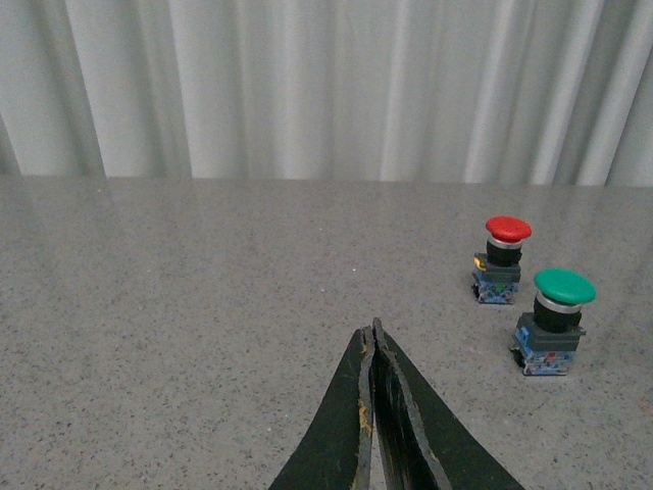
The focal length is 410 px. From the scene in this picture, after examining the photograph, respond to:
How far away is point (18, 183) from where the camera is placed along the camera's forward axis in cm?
67.9

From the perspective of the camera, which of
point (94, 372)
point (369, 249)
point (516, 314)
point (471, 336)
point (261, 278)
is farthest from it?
point (369, 249)

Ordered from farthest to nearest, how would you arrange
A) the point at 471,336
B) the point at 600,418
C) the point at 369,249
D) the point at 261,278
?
1. the point at 369,249
2. the point at 261,278
3. the point at 471,336
4. the point at 600,418

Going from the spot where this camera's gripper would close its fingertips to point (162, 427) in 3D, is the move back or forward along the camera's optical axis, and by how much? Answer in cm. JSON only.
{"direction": "forward", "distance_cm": 15.6}

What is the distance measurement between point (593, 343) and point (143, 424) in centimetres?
34.7

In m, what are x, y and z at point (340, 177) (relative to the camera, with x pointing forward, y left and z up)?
(0.704, -0.024, 0.128)

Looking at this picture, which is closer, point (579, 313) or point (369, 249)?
point (579, 313)

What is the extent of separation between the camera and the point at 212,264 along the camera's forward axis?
1.450ft

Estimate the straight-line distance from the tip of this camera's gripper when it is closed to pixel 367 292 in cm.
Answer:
29.5

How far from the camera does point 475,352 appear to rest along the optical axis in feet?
1.056

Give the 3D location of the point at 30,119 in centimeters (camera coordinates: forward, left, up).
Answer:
(65.0, 47.8, 21.1)

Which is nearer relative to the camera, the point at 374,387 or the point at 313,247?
the point at 374,387

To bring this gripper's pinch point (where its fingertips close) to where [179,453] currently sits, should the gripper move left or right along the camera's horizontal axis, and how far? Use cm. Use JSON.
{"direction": "left", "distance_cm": 9.7}

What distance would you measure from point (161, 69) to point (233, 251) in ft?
1.178

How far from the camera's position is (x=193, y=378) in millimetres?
295

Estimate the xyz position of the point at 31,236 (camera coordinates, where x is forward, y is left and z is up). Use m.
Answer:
(0.501, 0.367, 0.018)

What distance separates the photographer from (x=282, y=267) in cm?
43.6

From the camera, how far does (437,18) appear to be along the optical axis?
23.08 inches

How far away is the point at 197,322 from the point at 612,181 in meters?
0.728

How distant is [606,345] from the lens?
0.330 metres

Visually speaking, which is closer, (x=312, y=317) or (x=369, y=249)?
(x=312, y=317)

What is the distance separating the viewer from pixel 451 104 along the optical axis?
2.120ft

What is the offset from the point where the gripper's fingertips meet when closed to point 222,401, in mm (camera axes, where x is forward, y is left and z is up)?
(174, 79, -81)

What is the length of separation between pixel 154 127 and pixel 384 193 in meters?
0.398

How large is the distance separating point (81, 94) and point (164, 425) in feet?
1.985

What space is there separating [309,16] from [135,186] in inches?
15.03

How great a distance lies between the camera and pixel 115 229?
0.520 meters
